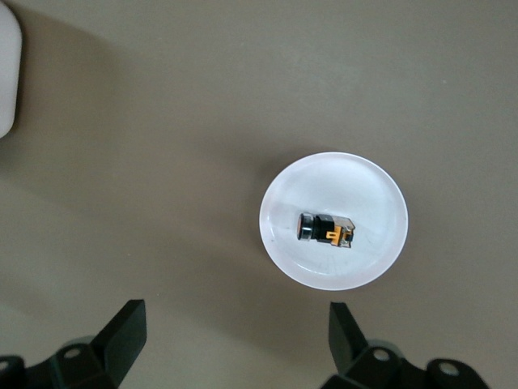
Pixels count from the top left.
estimated width of the plate near (x=335, y=184):
18.5 cm
